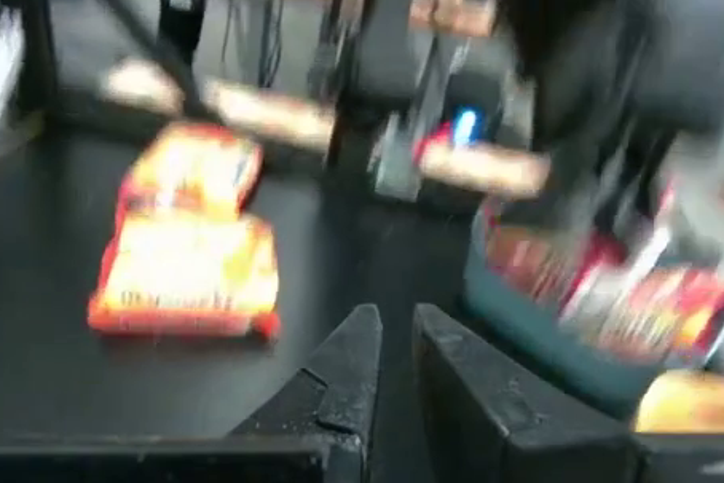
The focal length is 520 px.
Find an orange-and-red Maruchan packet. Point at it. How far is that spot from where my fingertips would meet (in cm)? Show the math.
Where the fingertips would meet: pixel (408, 332), depth: about 10.9 cm
Orange-and-red Maruchan packet: pixel (188, 279), depth: about 38.2 cm
Ahead = object depth - fingertip depth = 38.2 - 10.9 = 27.3 cm
Right of the fingertips: about -13.4 cm
Down from the fingertips: about 0.8 cm
Total distance = sqrt(ahead^2 + right^2 + down^2) = sqrt(27.3^2 + (-13.4)^2 + 0.8^2) = 30.4 cm
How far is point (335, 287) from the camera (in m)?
0.458
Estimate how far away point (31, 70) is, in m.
0.538
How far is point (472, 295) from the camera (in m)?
0.469
